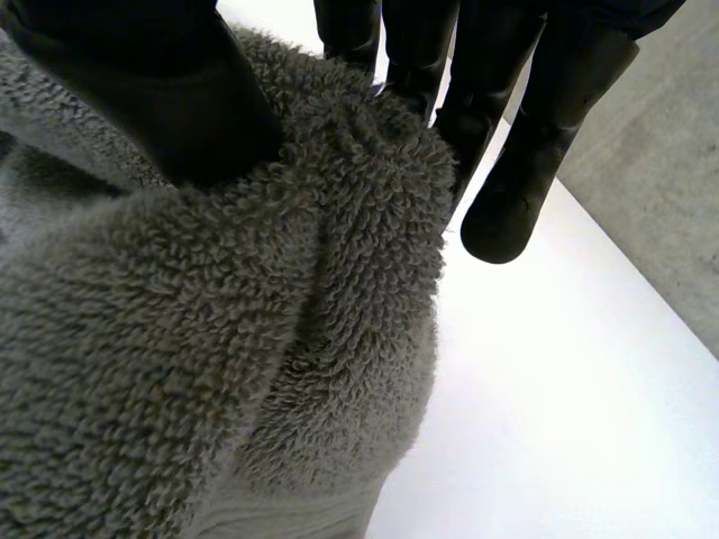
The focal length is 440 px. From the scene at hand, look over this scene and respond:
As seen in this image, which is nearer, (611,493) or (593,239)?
(611,493)

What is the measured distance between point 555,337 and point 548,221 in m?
0.180

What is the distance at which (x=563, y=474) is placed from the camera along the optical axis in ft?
1.150

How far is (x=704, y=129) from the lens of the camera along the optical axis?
20.44 inches

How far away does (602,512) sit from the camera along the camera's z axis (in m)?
0.344

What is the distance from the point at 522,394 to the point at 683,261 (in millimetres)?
343

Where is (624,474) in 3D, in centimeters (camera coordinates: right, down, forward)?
(22.8, 17.7, 37.2)

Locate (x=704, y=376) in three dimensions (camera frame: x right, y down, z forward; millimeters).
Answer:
(403, 128, 505)

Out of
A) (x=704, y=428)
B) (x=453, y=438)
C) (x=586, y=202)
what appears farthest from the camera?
(x=586, y=202)

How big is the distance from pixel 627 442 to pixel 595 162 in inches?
15.19

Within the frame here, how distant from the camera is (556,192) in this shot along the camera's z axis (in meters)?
0.617

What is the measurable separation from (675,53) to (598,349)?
1.238 ft

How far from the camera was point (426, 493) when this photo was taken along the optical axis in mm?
301

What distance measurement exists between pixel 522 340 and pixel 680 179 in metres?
0.331

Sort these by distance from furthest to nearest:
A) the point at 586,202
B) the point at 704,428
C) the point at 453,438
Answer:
the point at 586,202
the point at 704,428
the point at 453,438

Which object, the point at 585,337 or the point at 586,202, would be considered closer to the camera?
the point at 585,337

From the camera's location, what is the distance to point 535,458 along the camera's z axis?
348mm

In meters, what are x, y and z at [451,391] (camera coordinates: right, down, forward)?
(0.076, 0.100, 0.353)

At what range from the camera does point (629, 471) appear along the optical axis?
1.235ft

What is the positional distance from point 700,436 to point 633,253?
0.810 ft

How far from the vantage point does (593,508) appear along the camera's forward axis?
0.343m

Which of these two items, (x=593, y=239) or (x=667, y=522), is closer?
(x=667, y=522)

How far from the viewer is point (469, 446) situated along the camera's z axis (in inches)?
13.12
